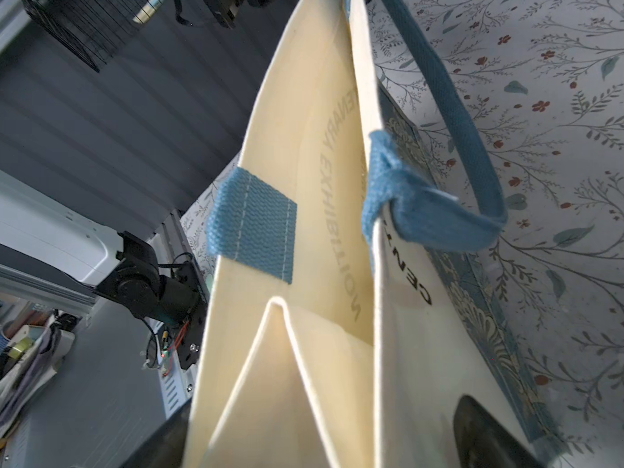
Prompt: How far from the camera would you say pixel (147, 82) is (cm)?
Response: 61.5 cm

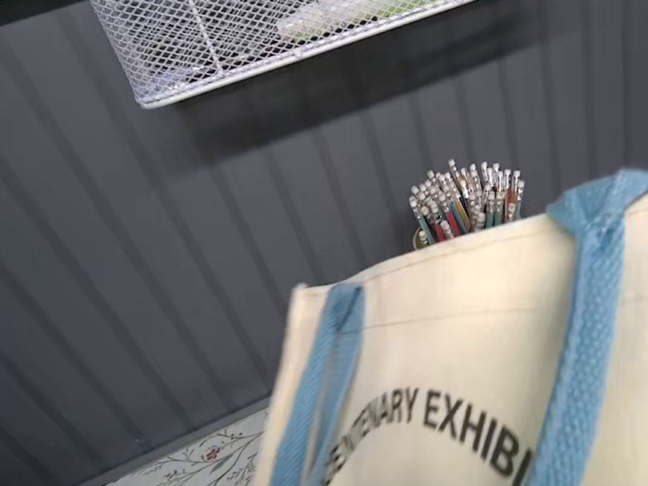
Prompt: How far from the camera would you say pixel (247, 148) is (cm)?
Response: 56.4 cm

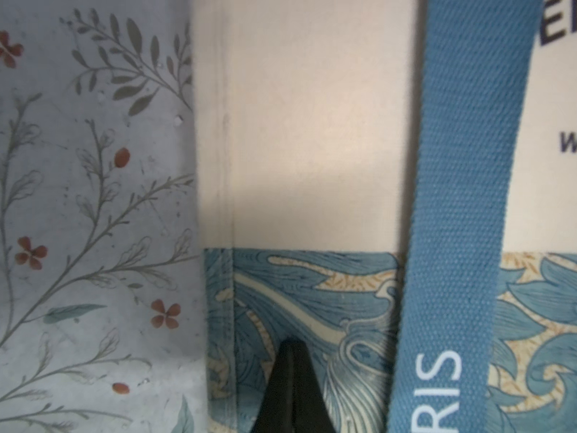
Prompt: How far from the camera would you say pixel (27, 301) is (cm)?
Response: 11.0 cm

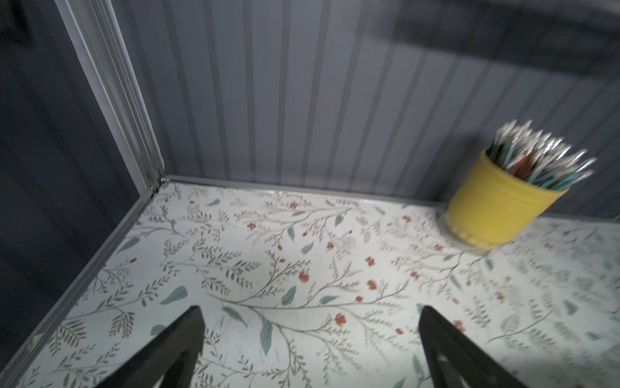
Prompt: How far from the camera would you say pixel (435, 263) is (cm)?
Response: 38.0 cm

